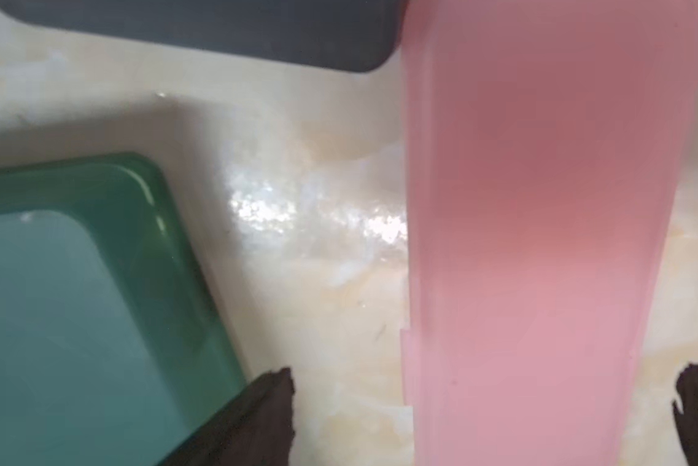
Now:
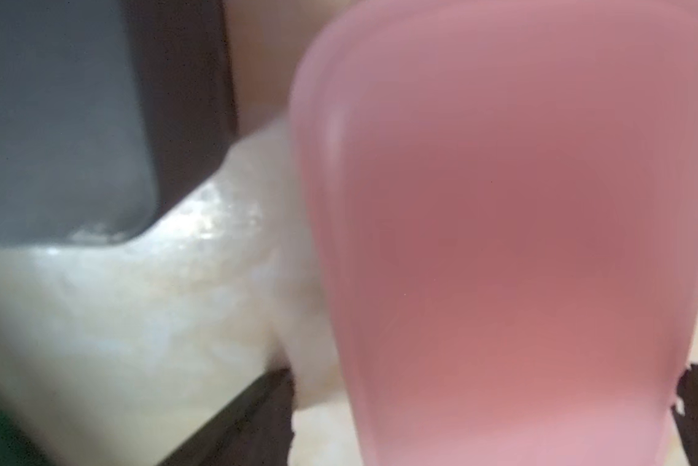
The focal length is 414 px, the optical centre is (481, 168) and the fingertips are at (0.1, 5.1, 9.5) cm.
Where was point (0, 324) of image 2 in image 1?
[205, 168]
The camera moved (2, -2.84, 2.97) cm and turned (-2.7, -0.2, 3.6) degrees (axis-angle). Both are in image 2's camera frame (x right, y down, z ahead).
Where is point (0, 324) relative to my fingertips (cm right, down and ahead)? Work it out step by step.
In image 1: (205, 168)
Lens distortion: small
Without the rotation = (205, 168) rotated by (2.7, 0.2, -3.6) degrees = (207, 166)
Disparity in x = 207 - 0 = 207 px
Pixels from centre = 207 - 481 = -274 px
Depth = (focal length · move right - pixels from centre · move ahead) / disparity = (414 · 2 - (-274) · 2.97) / 207 = (828 - (-813.78)) / 207 = 1641.78 / 207 = 7.9 cm
Right of the camera ≈ -9.3 cm
Down from the camera ≈ 2.8 cm
Offset = (right, down, depth) - fingertips = (-9.3, 2.8, 7.9) - (0.1, 5.1, 9.5) = (-9.4, -2.3, -1.6) cm
Would closing now pinch that exact spot? no
